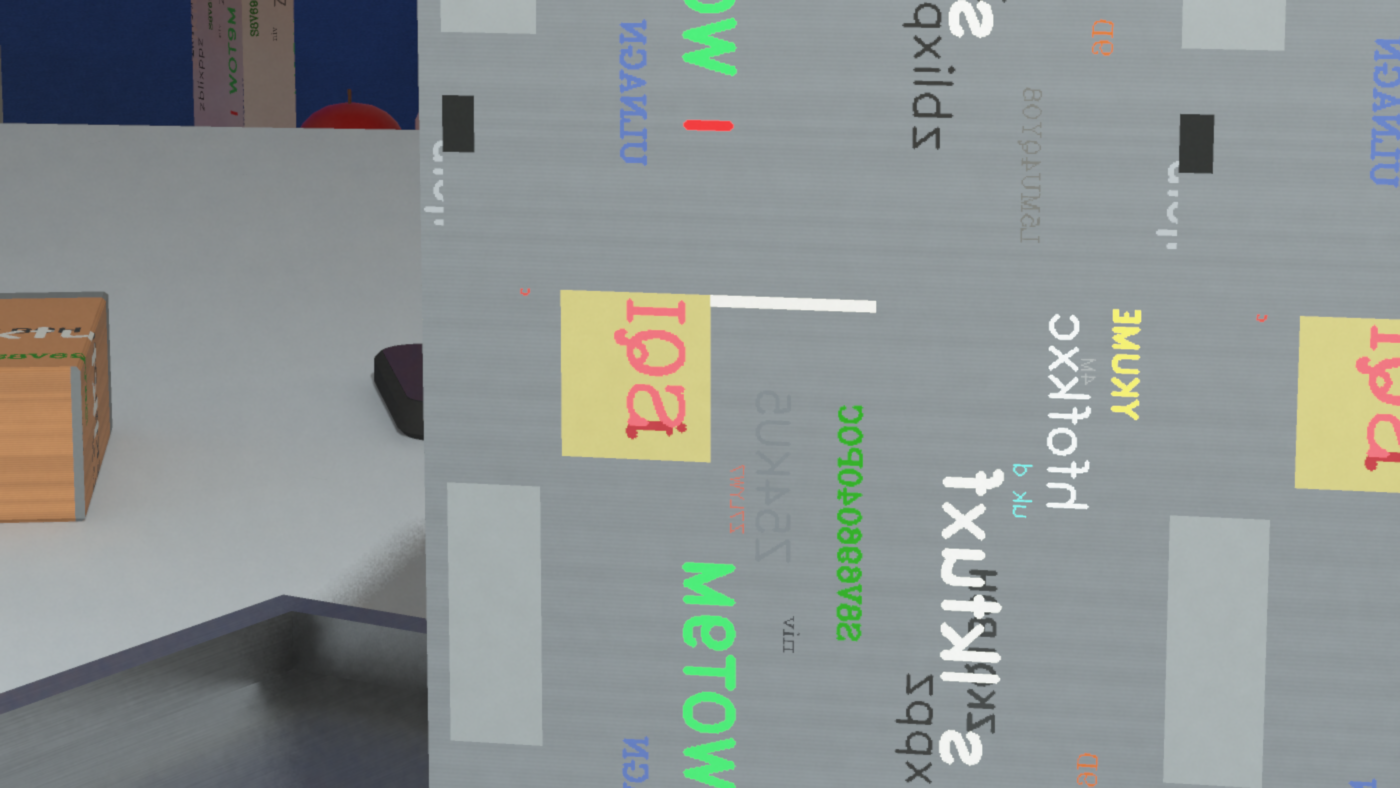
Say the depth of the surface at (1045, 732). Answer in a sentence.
The surface at (1045, 732) lies at roughly 36.2 centimetres from the camera.
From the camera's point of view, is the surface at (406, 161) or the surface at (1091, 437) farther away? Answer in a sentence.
Depth comparison of the surface at (1091, 437) and the surface at (406, 161): the farther is the surface at (406, 161).
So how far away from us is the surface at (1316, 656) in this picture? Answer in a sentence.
From where the picture was taken, the surface at (1316, 656) is about 35.6 centimetres away.
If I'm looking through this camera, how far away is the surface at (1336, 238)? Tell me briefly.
The scene depth at the surface at (1336, 238) is 34.8 centimetres.
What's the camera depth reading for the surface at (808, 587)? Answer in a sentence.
The range from the camera to the surface at (808, 587) is 36.4 centimetres.
